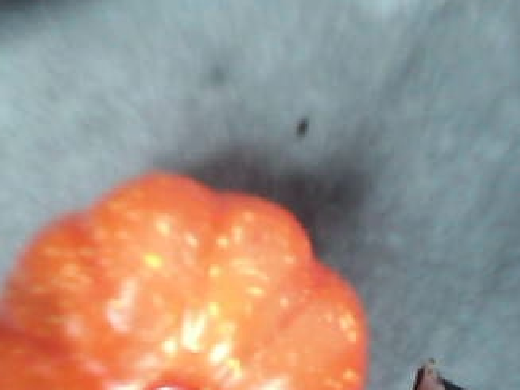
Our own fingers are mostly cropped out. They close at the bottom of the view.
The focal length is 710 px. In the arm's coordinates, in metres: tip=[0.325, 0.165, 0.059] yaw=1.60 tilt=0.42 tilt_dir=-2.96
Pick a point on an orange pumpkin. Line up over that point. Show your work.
Orange pumpkin: pixel (175, 292)
Going straight down, the gripper lands at: (164, 387)
Offset right in the image ~ 0.002 m
Offset up in the image ~ 0.018 m
Image right, in the arm's axes = (cos(yaw), sin(yaw)) = (cos(1.60), sin(1.60)) = (-0.029, 1.000)
Image up, in the arm's axes = (-sin(yaw), cos(yaw)) = (-1.000, -0.029)
Move = offset right * image right + offset up * image up = 0.002 * (-0.029, 1.000) + 0.018 * (-1.000, -0.029) = (-0.018, 0.001) m
New position = tip + move = (0.325, 0.165) + (-0.018, 0.001) = (0.307, 0.166) m
Distance to move = sqrt((-0.018)**2 + 0.001**2) = 0.018 m
Already lined up (within 0.02 m)? 0.018 < 0.02, so yes
